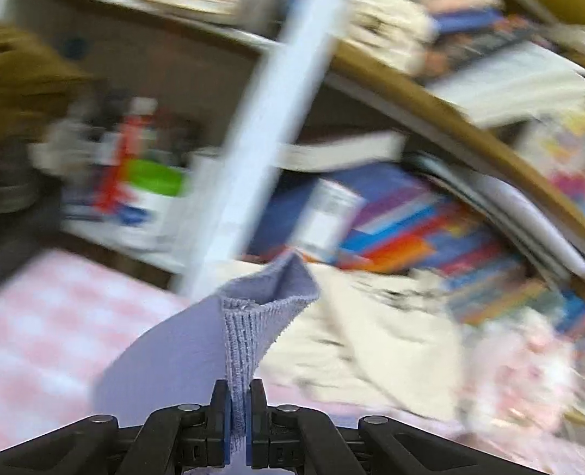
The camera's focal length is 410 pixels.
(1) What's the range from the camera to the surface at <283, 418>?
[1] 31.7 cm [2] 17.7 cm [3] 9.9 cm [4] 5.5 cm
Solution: 3
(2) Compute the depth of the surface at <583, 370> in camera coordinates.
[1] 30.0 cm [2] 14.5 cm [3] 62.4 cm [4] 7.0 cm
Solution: 3
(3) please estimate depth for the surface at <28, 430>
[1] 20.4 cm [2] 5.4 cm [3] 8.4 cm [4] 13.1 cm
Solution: 1
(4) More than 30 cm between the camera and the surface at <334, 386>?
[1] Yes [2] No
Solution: 1
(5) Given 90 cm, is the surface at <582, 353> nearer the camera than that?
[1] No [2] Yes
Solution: 2
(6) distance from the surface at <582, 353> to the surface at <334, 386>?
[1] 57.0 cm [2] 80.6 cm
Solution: 1
